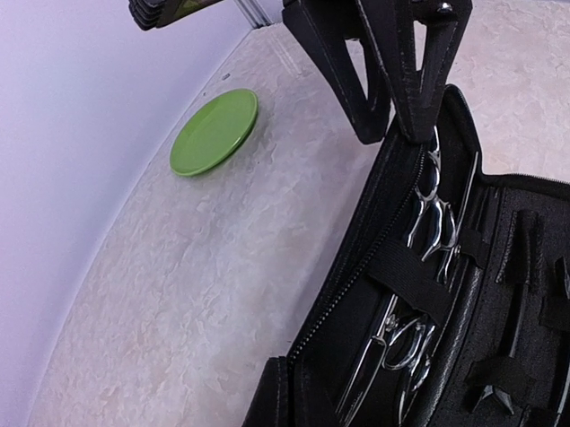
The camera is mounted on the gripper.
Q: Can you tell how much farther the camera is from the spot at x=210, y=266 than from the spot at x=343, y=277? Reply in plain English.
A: I'd say 20.0 cm.
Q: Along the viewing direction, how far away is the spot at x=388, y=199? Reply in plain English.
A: The camera is 11.3 cm from the spot at x=388, y=199.
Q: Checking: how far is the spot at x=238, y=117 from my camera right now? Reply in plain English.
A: Somewhere near 40.1 cm.
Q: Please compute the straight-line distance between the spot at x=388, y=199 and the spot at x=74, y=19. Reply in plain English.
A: Close to 54.4 cm.
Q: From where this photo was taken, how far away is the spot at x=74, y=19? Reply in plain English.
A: I'd say 36.1 cm.
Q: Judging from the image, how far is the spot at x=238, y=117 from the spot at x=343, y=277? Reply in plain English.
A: roughly 34.1 cm
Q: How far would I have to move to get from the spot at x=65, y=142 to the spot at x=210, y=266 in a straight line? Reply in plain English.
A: 33.5 cm or so.
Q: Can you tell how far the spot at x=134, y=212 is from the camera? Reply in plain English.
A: 44.4 cm from the camera.
